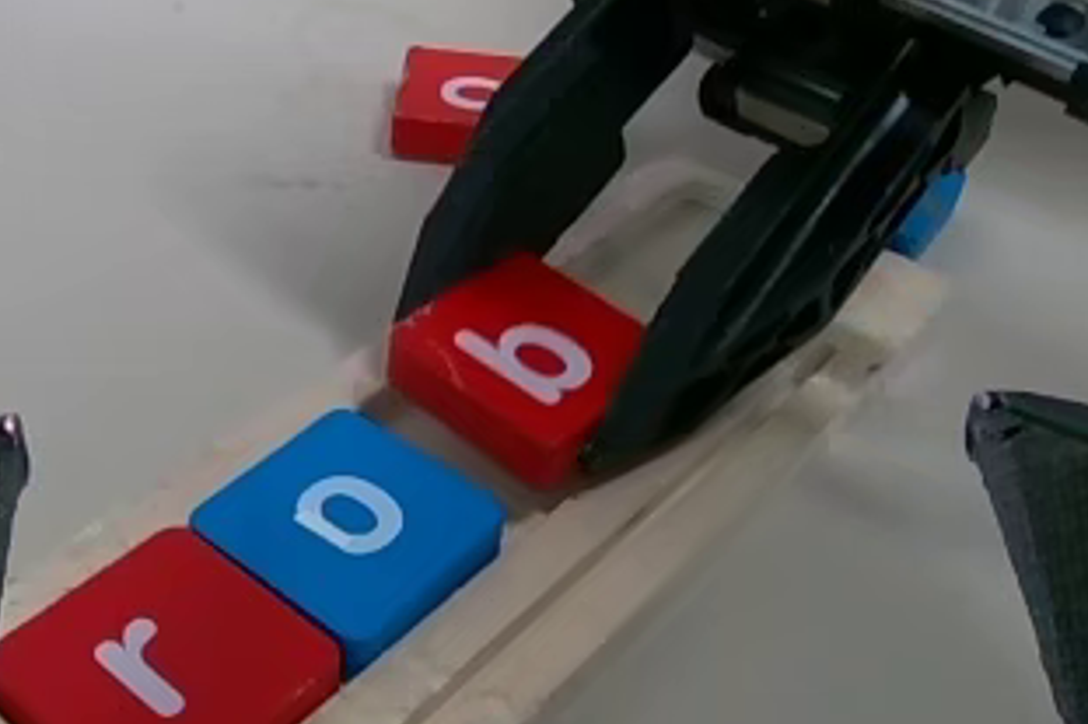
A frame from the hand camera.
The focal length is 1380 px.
> I'd like the distance from the camera to the blue block @ column 355, row 526.
(A) 14.7 inches
(B) 30.4 inches
(C) 7.1 inches
C
> How wide is the blue block @ column 355, row 526, for grasping purposes?
(A) 0.6 inches
(B) 4.4 inches
(C) 2.3 inches
(D) 1.2 inches
D
> How far does the red block @ column 152, row 683 lie from the point of view of this shot?
(A) 8.9 inches
(B) 6.3 inches
(C) 12.6 inches
B
